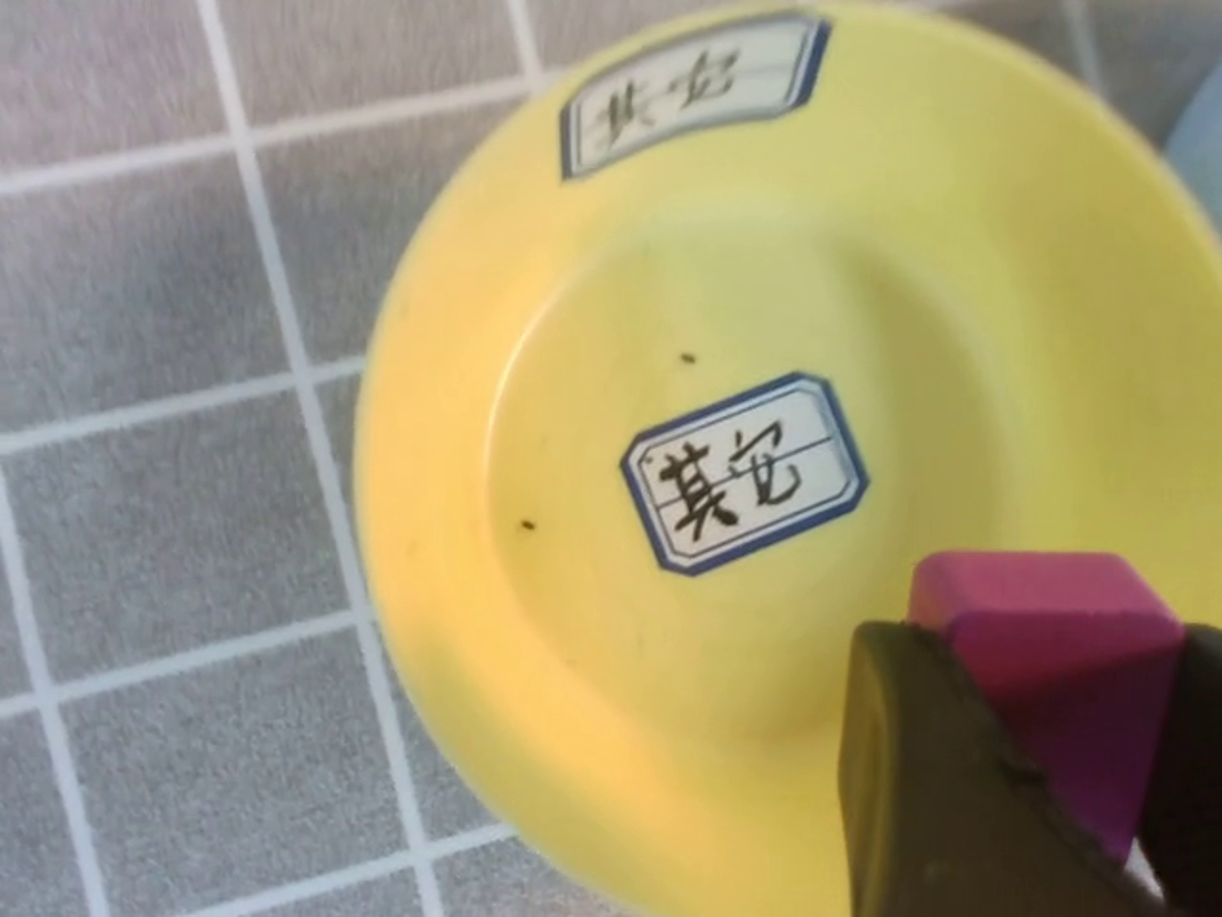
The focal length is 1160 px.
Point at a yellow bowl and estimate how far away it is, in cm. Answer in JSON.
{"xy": [573, 631], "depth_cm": 18.1}
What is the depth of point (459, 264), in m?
0.149
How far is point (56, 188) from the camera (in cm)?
17.8
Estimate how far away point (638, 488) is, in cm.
18.4
